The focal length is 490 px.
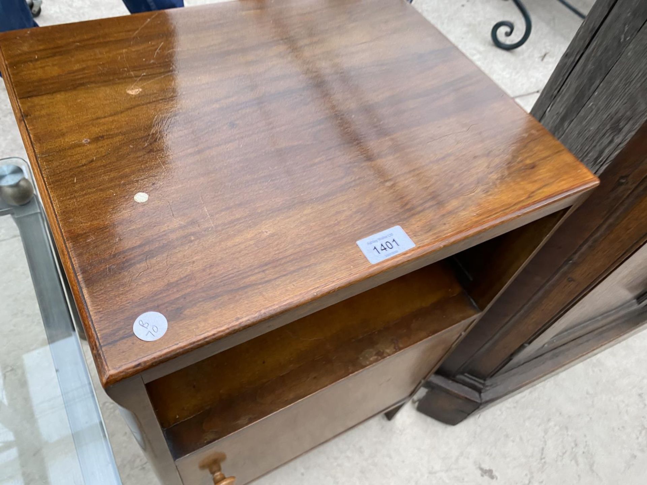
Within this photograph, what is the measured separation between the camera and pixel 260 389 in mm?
518

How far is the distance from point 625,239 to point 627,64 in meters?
0.21

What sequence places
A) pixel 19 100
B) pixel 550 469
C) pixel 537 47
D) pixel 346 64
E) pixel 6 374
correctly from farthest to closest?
pixel 537 47 → pixel 550 469 → pixel 6 374 → pixel 346 64 → pixel 19 100

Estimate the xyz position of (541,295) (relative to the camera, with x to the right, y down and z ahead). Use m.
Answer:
(0.29, 0.07, 0.65)

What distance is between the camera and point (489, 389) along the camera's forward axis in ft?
2.95

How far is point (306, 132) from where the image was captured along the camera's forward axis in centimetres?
44

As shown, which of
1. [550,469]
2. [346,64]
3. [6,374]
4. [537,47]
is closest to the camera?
[346,64]

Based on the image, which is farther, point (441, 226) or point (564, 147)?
point (564, 147)

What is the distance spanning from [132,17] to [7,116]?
95 cm

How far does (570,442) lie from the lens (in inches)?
39.1

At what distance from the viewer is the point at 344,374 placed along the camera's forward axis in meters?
0.54

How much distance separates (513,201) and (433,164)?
0.07m

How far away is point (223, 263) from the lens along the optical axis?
35 cm

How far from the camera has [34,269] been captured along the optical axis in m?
0.66

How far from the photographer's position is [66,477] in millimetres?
547

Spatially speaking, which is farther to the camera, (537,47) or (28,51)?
(537,47)

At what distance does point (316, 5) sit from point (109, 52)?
238 mm

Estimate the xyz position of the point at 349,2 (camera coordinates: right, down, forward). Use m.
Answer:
(0.03, -0.28, 0.58)

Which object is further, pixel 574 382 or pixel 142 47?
pixel 574 382

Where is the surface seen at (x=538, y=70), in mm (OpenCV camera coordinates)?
(669, -534, 1525)

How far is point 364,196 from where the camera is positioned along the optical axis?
404 millimetres

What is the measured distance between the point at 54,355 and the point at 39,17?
1248mm

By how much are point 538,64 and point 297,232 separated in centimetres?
147
